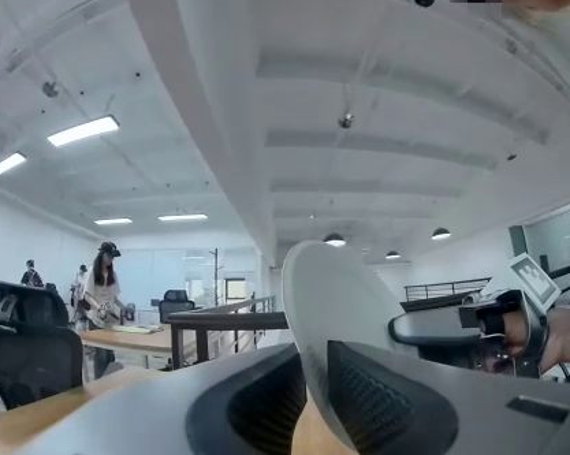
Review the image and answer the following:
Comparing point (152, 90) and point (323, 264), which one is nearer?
point (323, 264)

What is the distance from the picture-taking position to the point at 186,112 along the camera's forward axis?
1209 mm

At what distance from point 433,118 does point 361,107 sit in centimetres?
139.7

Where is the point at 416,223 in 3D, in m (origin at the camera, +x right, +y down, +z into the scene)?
(4.708, -0.193, 6.549)

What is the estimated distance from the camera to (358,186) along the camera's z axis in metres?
4.94

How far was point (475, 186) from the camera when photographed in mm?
4490

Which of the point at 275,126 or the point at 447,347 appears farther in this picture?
the point at 275,126

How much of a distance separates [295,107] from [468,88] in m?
2.70

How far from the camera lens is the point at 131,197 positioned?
16.254 feet

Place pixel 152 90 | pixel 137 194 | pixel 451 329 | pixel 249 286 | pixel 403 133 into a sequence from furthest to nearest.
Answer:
pixel 249 286 > pixel 137 194 > pixel 403 133 > pixel 152 90 > pixel 451 329

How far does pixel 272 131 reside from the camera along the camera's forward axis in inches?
142.09

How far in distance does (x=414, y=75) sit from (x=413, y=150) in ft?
5.91

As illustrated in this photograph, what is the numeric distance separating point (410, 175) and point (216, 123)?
4775 millimetres

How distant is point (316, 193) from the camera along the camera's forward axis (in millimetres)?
5329

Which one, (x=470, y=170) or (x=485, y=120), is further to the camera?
(x=470, y=170)

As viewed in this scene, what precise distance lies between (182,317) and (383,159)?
14.682 ft

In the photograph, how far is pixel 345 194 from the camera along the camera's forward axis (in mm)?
5279

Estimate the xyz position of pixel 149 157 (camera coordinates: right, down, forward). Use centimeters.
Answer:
(-285.9, -146.4, 398.4)

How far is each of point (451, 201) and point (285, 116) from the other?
5634 mm

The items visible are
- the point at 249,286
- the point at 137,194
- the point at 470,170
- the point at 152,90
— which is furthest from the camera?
the point at 249,286

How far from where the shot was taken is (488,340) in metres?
0.12

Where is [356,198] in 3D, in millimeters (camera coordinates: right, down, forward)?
(1940, -811, 5450)

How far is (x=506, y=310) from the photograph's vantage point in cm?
12.1
